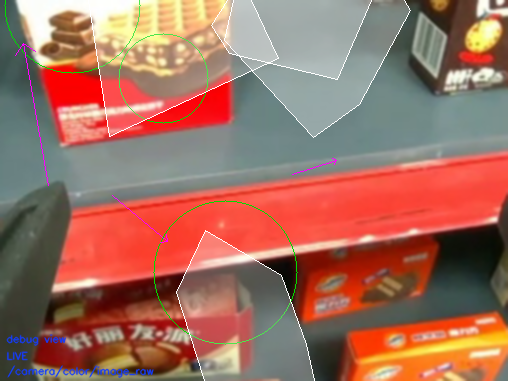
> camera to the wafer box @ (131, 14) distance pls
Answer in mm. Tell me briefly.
289 mm, roughly.
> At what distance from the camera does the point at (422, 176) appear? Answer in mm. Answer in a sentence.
I'd estimate 303 mm.
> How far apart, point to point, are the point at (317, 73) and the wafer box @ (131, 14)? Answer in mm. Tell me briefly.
Close to 132 mm.
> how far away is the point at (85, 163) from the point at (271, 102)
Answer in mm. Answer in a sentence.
It comes to 117 mm.
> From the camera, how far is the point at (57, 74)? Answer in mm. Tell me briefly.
293 mm or so.
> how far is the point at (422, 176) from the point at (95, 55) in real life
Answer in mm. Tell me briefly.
Straight line: 185 mm.
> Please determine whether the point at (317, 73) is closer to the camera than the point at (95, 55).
no
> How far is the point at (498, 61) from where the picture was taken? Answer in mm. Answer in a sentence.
The camera is 335 mm from the point at (498, 61).
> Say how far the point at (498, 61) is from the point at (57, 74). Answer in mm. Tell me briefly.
Around 252 mm, point to point.
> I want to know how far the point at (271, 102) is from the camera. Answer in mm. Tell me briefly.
343 mm or so.
